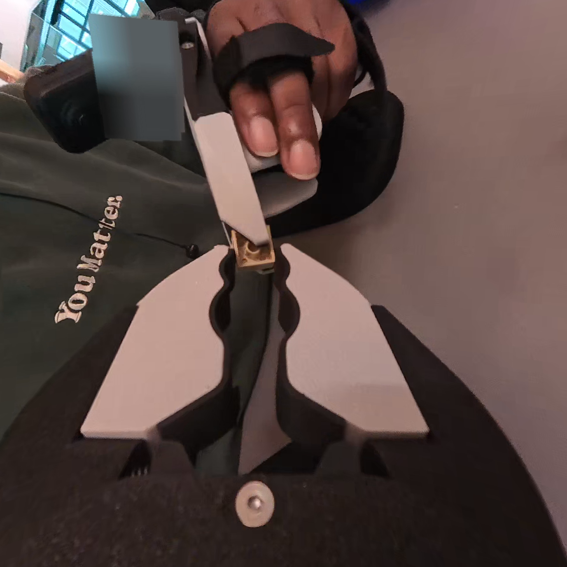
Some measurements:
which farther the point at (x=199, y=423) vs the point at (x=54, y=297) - The point at (x=54, y=297)
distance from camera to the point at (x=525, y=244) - 18.3 cm
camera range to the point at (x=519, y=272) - 18.0 cm
